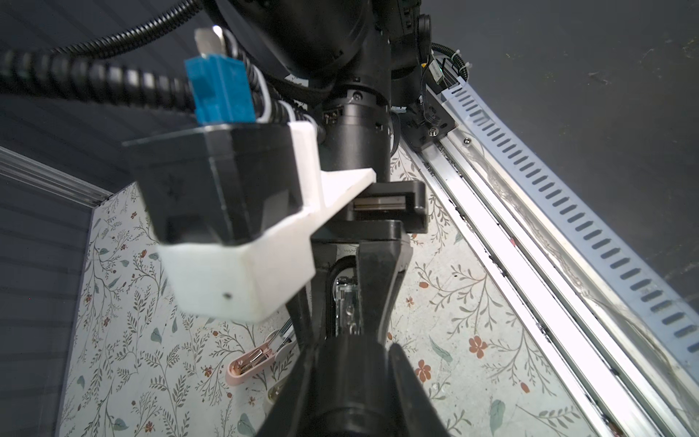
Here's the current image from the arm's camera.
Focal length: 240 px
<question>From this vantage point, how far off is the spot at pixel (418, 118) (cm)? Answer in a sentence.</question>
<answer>That's 37.5 cm.</answer>
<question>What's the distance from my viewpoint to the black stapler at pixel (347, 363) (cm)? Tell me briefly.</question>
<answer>Roughly 7.7 cm.</answer>
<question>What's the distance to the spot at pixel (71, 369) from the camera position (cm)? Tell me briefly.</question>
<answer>Estimated at 44.7 cm.</answer>
